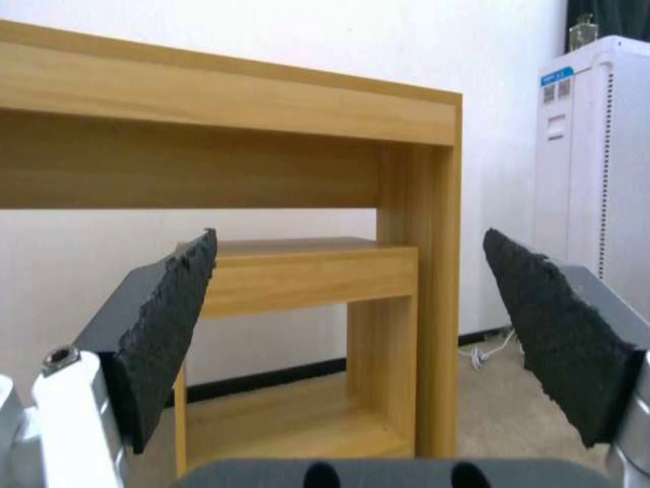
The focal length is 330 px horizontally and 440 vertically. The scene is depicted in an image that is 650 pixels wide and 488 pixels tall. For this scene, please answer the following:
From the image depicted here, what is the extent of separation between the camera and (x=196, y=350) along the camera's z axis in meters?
1.20

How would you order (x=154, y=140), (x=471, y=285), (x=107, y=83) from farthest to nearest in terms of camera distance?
(x=471, y=285), (x=154, y=140), (x=107, y=83)

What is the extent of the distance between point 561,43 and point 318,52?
1.40 meters

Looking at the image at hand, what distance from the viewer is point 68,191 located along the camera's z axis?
0.80 meters

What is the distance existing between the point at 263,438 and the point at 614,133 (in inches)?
51.86

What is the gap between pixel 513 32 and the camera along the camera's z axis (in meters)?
1.65

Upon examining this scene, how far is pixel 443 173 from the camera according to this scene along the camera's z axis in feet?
2.57

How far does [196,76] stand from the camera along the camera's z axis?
1.850 ft

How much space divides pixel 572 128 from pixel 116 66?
137.1 cm

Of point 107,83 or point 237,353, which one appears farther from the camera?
point 237,353

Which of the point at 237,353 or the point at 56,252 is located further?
the point at 237,353

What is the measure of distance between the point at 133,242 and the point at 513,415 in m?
1.33

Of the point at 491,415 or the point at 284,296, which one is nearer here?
the point at 284,296

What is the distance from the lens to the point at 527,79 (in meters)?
1.70

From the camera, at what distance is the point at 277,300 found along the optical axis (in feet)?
2.17

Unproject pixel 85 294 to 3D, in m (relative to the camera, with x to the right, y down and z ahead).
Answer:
(-0.773, 0.124, 1.048)

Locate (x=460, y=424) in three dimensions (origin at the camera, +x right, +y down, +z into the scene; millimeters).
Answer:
(427, 432, 1038)

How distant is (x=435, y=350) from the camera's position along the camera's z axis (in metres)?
0.82

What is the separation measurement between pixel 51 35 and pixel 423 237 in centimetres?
78.9

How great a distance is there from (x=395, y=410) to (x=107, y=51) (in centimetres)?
81.9

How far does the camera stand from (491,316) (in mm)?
1673

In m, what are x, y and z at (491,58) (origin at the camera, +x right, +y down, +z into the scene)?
(0.819, -0.682, 1.609)

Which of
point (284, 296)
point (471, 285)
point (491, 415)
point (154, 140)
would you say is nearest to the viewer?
point (284, 296)
